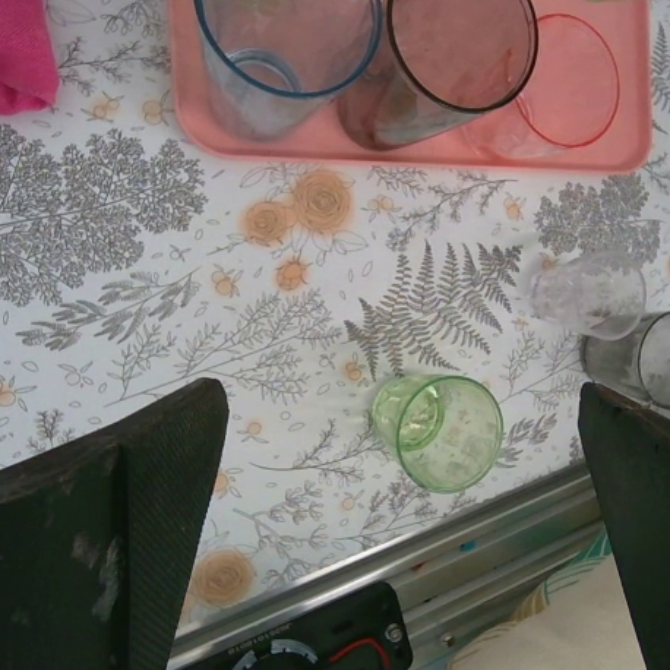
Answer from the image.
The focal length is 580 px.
> Would sliding the blue-rimmed tumbler at pixel column 284, row 32 a little rightward in the image bring it nearer to the smoky tumbler at pixel column 452, row 41?
yes
> Which half of the photo, right or left, would you crop off to keep the smoky tumbler at pixel column 452, row 41?
left
